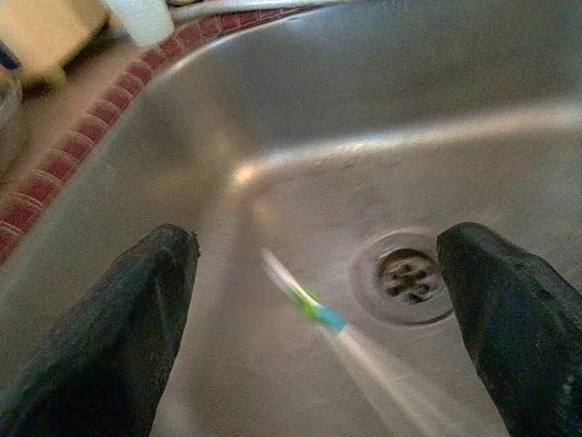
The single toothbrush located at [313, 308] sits 285 millimeters from the camera.
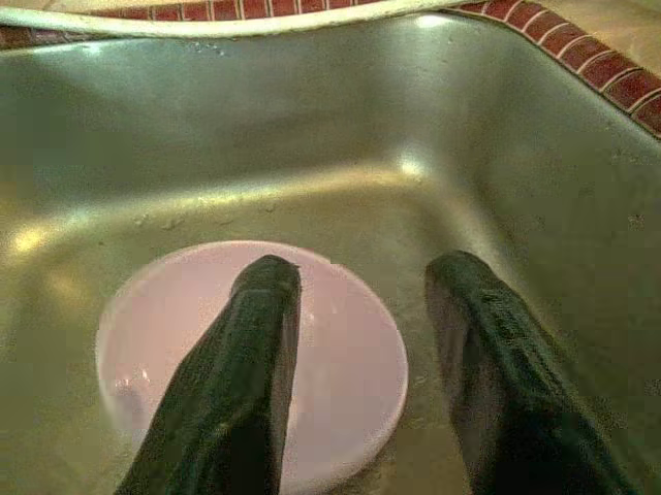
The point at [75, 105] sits 269 millimeters from the camera.
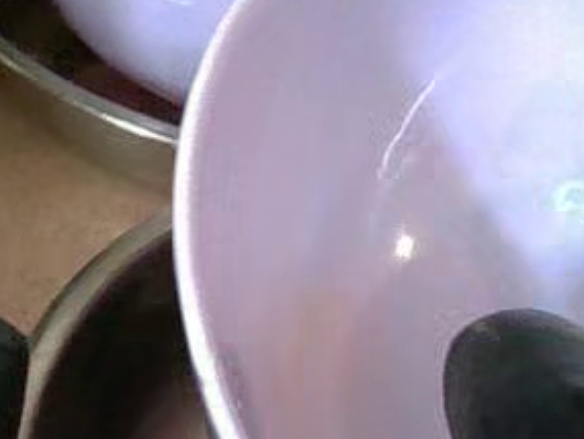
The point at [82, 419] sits 128 millimeters from the camera.
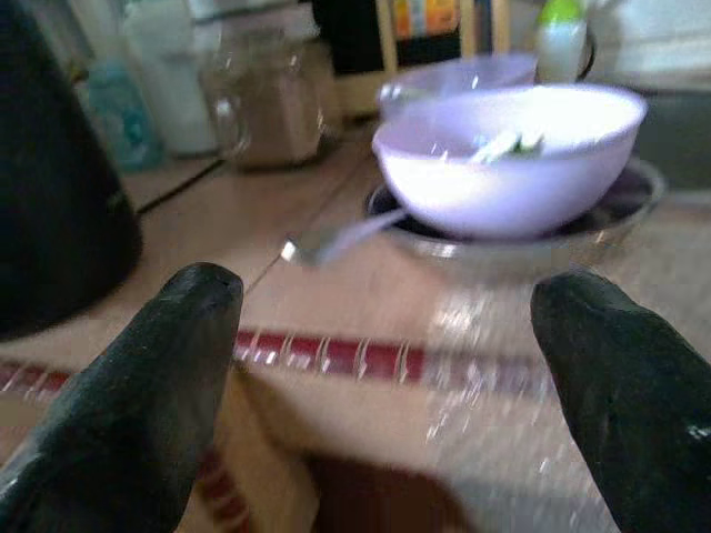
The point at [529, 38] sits 578 millimeters from the camera.
